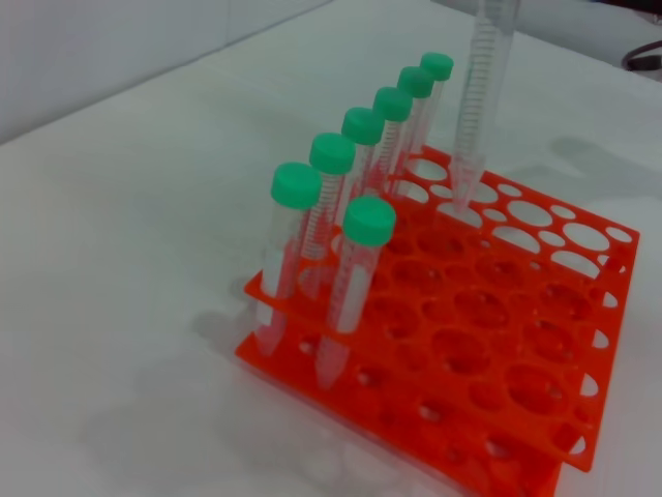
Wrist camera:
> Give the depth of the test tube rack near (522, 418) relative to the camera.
27.1 cm, roughly.
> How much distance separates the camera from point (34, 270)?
That's 34.9 cm.
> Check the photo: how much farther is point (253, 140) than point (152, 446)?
22.2 cm more distance.
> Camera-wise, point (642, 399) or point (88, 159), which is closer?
Point (642, 399) is nearer.
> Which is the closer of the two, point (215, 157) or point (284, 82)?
Point (215, 157), by the look of it.
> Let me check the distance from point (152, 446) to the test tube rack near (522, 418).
Estimated: 16.2 cm.
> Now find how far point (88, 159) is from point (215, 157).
Looks like 8.9 cm.
